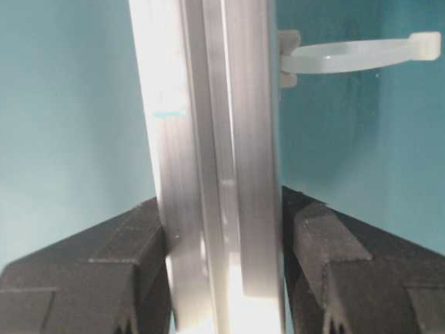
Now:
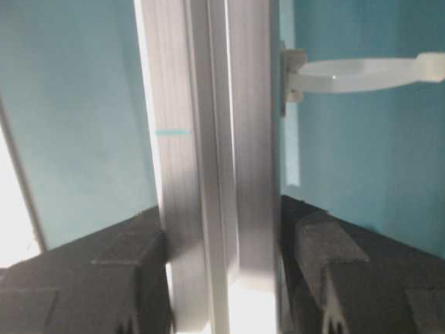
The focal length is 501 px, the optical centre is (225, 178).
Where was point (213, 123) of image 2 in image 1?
moved
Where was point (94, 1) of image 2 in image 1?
out of view
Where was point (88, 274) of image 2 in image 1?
on the gripper
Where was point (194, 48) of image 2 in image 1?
moved
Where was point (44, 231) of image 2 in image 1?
out of view
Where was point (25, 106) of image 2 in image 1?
out of view
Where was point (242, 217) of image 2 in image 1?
moved
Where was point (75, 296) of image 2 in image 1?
on the gripper
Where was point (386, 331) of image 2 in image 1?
on the gripper
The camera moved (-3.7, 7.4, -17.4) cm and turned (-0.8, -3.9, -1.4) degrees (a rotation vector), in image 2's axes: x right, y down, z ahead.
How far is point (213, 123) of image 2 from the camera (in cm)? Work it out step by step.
Same point in image 1: it moved, so can't triangulate
Depth by eye: about 11.5 cm
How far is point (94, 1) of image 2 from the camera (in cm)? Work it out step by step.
Same point in image 1: out of view, so can't triangulate
Depth by eye: about 43.4 cm
